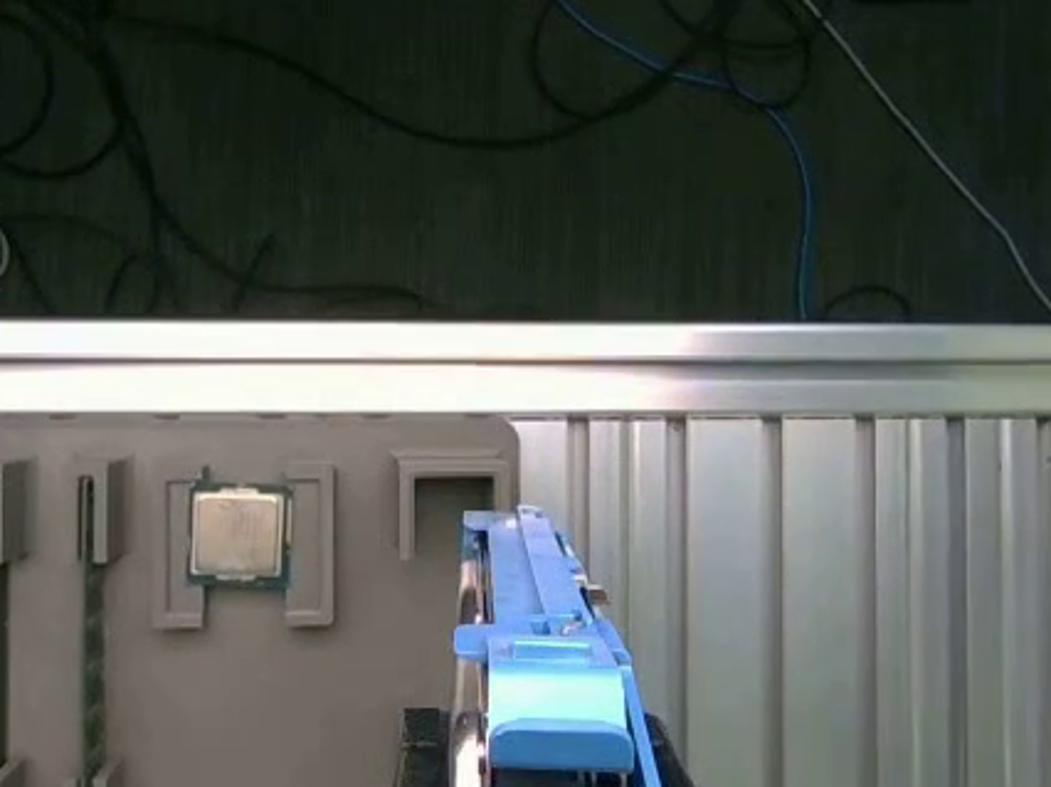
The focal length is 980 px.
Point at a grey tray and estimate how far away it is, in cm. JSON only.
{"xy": [354, 699], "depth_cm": 36.6}
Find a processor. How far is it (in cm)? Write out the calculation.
Pixel: (238, 531)
Edge pixels: (235, 583), (240, 486)
Size in pixels = sqrt((240 - 235)^2 + (583 - 486)^2) = 97 px
True size ≈ 3.5 cm
Depth = focal length * true size / size in pixels = 980 * 3.5 / 97 = 35.4 cm
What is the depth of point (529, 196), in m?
1.245
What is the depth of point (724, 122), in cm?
127.2
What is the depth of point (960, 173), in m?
1.297
